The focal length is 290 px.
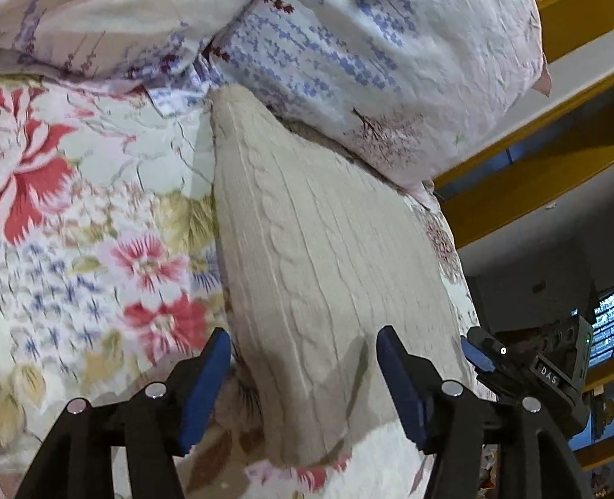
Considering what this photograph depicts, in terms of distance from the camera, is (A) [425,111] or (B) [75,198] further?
(A) [425,111]

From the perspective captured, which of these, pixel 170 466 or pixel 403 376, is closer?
pixel 170 466

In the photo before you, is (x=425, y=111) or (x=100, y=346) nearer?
(x=100, y=346)

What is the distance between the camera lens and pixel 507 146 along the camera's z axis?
61.9 centimetres

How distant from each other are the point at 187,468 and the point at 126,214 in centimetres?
12.7

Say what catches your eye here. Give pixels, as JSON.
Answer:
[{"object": "floral bedsheet", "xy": [47, 237]}, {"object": "beige cable-knit garment", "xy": [306, 256]}]

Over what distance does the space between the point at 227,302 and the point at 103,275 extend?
68mm

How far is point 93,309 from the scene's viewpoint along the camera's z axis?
99 mm

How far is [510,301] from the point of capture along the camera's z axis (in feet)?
9.774

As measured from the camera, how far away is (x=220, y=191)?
0.159m

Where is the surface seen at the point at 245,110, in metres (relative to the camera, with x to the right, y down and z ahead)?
(-0.044, -0.100, 0.189)

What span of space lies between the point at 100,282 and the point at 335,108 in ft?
0.835

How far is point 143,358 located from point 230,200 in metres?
0.092

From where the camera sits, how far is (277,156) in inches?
7.17

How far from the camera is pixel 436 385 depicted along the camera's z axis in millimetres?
77

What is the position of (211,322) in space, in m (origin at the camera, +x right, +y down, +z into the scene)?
(-0.049, 0.037, 0.140)

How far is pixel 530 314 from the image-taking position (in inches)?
110.54

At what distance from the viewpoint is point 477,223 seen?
149.0cm
